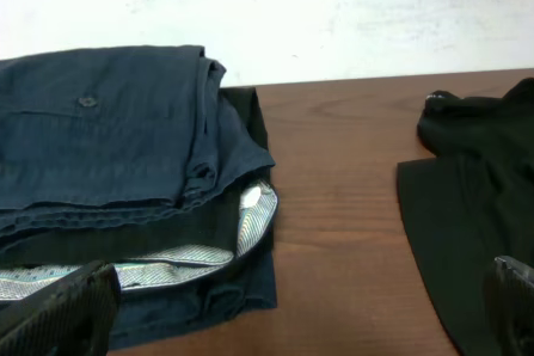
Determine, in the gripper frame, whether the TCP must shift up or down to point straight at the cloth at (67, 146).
Down.

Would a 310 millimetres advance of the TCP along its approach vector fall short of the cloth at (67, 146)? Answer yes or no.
No.

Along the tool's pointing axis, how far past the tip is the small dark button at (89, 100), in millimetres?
232 millimetres.

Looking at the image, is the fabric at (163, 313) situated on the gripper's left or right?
Left.

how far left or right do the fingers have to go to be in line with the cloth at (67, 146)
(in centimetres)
17.7 centimetres left.

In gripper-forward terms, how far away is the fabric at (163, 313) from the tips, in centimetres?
11.0 centimetres.

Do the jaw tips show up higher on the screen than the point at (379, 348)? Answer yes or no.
Yes.

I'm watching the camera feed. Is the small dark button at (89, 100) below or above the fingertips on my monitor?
Above.

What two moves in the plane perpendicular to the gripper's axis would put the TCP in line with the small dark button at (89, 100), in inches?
7.0 inches left; 1.5 inches down.

